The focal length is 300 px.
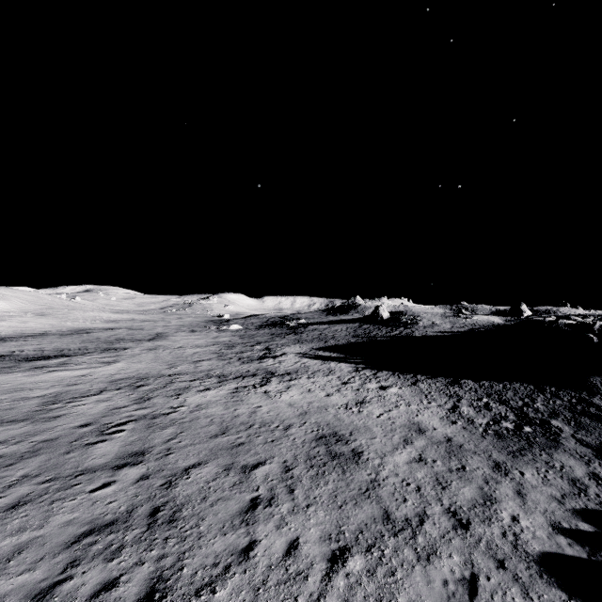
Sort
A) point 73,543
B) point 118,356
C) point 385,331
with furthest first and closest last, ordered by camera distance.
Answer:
point 385,331 → point 118,356 → point 73,543

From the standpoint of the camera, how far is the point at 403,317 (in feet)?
205

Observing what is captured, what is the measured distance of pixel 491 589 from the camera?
22.0 feet

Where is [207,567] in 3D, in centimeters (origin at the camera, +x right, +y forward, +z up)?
(-217, 696, -617)

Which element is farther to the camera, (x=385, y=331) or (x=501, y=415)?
(x=385, y=331)

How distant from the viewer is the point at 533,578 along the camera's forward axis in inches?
277

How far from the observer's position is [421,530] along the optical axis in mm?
8484

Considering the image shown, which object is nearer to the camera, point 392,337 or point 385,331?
point 392,337

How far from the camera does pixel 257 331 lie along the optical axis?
6588 centimetres

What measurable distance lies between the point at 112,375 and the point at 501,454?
86.3ft

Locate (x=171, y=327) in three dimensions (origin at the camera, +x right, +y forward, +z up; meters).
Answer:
(-30.94, 72.00, -6.41)

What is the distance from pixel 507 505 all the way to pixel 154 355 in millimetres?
33872

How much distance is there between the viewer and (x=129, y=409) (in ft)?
55.2

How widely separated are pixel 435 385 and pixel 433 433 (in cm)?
967

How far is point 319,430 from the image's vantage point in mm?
15141

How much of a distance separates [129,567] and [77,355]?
106 ft

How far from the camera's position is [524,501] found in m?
9.95

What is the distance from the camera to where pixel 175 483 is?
10.1m

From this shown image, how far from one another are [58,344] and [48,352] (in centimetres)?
649

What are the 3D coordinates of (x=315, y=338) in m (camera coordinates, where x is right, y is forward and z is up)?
(2.52, 52.03, -6.42)

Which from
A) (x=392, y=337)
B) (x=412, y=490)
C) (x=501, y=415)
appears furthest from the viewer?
(x=392, y=337)

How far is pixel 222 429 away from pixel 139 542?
7.12 metres

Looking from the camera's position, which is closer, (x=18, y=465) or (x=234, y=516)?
(x=234, y=516)
